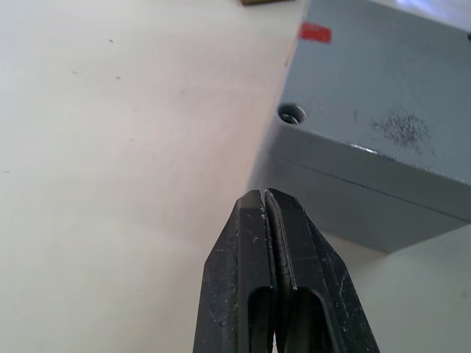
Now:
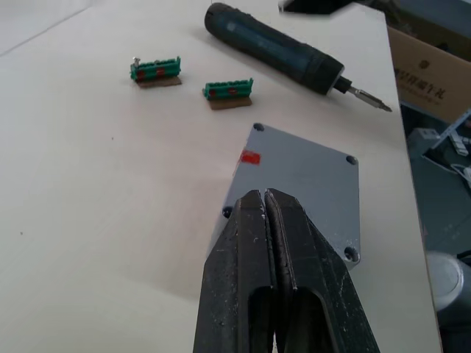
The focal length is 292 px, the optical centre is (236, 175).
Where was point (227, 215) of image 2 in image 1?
[283, 122]
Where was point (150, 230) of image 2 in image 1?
[166, 159]
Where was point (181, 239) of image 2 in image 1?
[209, 171]
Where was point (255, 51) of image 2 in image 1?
out of view
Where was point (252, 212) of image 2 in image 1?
on the gripper
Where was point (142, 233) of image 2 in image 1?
[155, 163]
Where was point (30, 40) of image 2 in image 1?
out of view
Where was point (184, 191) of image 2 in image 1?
[210, 108]
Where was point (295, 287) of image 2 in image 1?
on the gripper
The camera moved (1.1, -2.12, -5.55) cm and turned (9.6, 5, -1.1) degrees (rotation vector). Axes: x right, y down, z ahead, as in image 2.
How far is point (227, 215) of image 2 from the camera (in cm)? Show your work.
In image 1: (283, 122)
Lens distortion: small
Without the rotation = (283, 122) rotated by (-9.6, -5, 1.1) degrees = (257, 172)
Disparity in y = 172 − 215 = -43 px
Pixels from centre = 172 − 175 = -3 px
Depth = (focal length × move down − pixels from centre × move ahead) / disparity = (292 × (-2.12) − (-3) × (-5.55)) / (-43) = (-619.04 − 16.65) / (-43) = -635.69 / (-43) = 14.8 cm
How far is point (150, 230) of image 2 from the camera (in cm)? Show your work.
In image 1: (166, 159)
Lens distortion: small
Without the rotation = (166, 159) rotated by (-9.6, -5, 1.1) degrees = (138, 207)
Disparity in y = 207 − 230 = -23 px
Pixels from centre = 207 − 175 = 32 px
Depth = (focal length × move down − pixels from centre × move ahead) / disparity = (292 × (-2.12) − 32 × (-5.55)) / (-23) = (-619.04 − (-177.6)) / (-23) = -441.44 / (-23) = 19.2 cm
